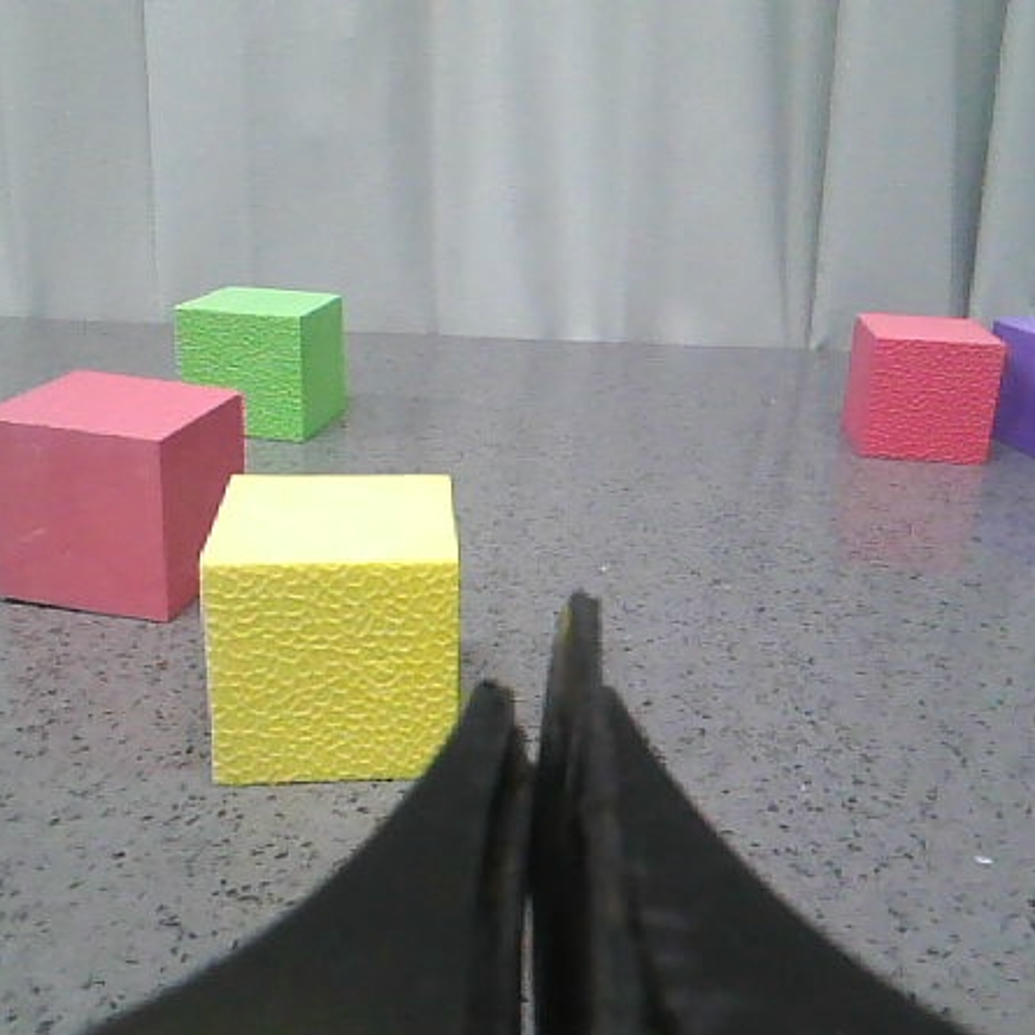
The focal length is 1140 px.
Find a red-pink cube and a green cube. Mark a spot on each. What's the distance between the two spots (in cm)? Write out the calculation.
Red-pink cube: pixel (105, 494), depth ~ 34.9 cm
Green cube: pixel (259, 363), depth ~ 53.0 cm
Offset in the image plane ~ 6.2 cm
Depth offset = 53.0 - 34.9 = 18.1 cm
Distance = sqrt(offset in the image plane**2 + depth offset**2) = sqrt(6.2**2 + 18.1**2) = 19.1 cm
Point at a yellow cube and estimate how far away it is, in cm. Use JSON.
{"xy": [331, 622], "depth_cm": 27.0}
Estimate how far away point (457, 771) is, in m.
0.10
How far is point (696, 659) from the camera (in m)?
0.36
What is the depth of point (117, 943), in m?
0.23
